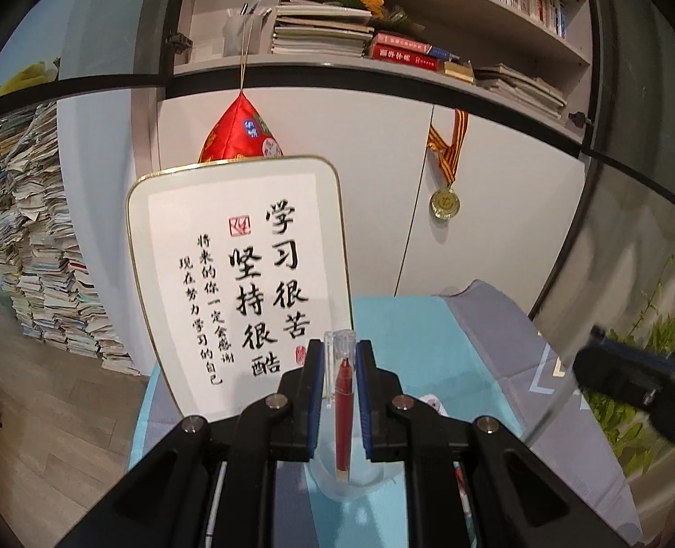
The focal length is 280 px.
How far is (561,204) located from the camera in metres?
0.563

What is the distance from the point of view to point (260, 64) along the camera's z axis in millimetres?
375

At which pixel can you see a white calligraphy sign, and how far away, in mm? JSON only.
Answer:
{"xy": [238, 282], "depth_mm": 225}

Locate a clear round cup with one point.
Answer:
(353, 482)

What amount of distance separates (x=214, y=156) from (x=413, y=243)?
44.1 cm

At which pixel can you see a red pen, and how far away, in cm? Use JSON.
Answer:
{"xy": [342, 417], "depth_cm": 12.9}

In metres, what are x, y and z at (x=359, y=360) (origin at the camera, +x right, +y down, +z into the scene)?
(0.009, 0.034, 0.105)

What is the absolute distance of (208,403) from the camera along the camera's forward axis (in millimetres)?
224

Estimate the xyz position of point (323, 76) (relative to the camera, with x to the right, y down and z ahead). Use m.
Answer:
(-0.027, -0.356, 0.402)

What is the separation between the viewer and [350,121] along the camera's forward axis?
0.439 metres

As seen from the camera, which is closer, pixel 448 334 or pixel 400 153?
pixel 448 334

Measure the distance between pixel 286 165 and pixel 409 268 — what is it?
1.531 ft

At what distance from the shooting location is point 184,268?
0.204m

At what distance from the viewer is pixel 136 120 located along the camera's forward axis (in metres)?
0.331

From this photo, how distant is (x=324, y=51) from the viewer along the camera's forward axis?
402 mm

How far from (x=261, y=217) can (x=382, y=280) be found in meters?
0.457

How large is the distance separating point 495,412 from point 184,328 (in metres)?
0.349

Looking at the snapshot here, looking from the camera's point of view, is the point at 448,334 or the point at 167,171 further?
the point at 448,334

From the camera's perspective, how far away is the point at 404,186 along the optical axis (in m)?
0.519

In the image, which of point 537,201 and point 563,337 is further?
point 563,337
